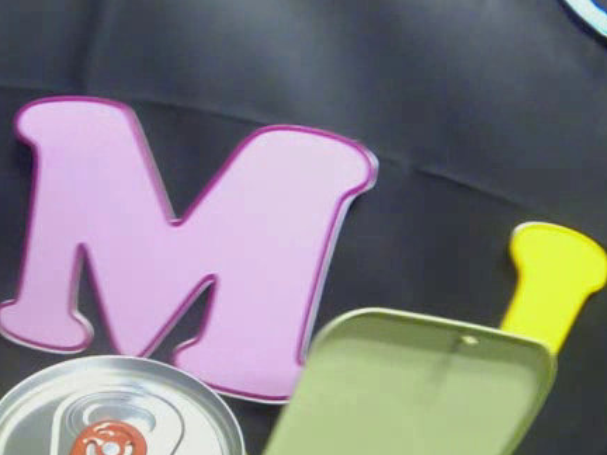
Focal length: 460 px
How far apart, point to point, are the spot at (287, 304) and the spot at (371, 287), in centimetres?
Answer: 8.6cm.
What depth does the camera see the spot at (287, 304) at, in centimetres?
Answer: 43.1cm.
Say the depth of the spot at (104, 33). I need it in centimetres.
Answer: 38.5cm.
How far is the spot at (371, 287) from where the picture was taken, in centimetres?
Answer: 44.0cm.
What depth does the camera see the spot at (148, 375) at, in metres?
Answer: 0.090m.
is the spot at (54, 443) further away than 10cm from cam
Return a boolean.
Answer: False
